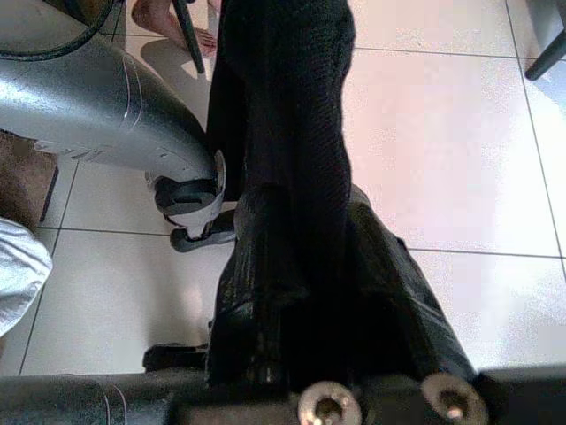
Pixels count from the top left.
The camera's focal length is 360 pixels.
| the spot at pixel 314,216 distance from viewpoint | 2.5 inches |
| deeper of the spot at pixel 308,186 and the spot at pixel 474,259 | The spot at pixel 474,259 |
| distance the spot at pixel 526,152 to the spot at pixel 314,216 | 38.6 inches |
| distance from the spot at pixel 308,186 to the spot at pixel 474,259 | 31.5 inches |
| the spot at pixel 526,152 distance from lens | 32.9 inches |
| depth to the spot at pixel 140,294 | 28.7 inches |
| distance the spot at pixel 220,161 to the spot at pixel 26,224 | 22.5 inches |
